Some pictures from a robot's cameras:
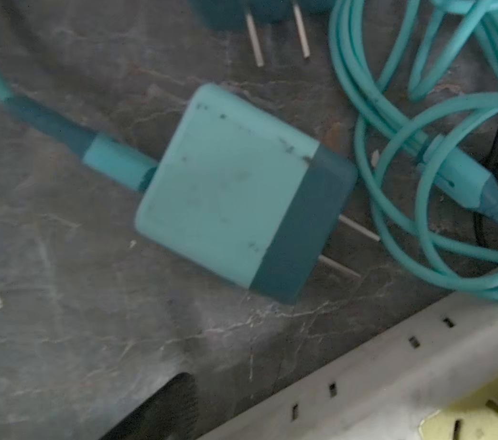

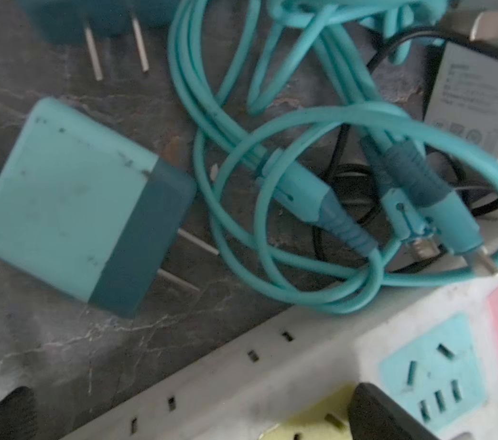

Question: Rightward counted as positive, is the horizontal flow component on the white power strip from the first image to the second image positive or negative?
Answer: negative

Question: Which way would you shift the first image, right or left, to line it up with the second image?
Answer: left

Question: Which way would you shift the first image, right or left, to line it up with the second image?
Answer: left

